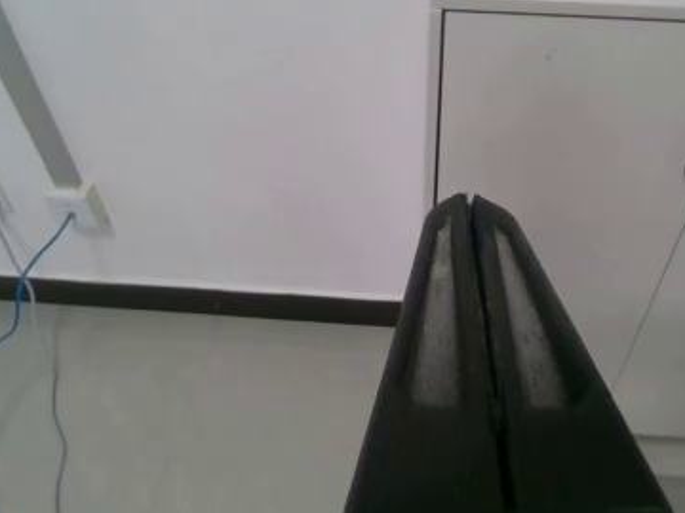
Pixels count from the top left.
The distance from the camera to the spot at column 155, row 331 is one hundred thirty-four centimetres.
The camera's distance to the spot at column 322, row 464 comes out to one hundred fourteen centimetres.
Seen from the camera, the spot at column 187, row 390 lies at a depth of one hundred twenty-five centimetres.
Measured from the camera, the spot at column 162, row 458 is one hundred seventeen centimetres away.
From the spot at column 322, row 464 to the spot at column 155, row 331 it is forty-six centimetres.
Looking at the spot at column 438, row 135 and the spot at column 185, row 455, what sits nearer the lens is the spot at column 438, row 135.
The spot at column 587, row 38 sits forty-nine centimetres from the camera.
